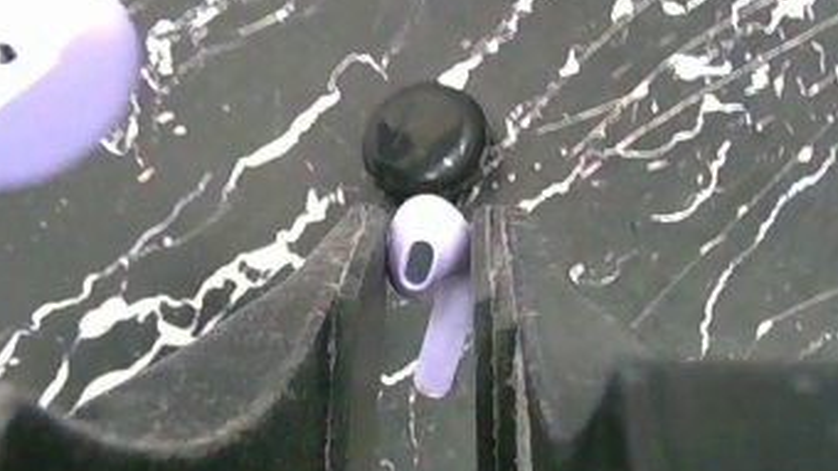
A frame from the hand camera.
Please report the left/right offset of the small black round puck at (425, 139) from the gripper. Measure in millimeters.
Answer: Left: 12 millimeters
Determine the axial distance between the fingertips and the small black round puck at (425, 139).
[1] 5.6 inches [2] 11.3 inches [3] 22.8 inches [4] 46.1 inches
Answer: 1
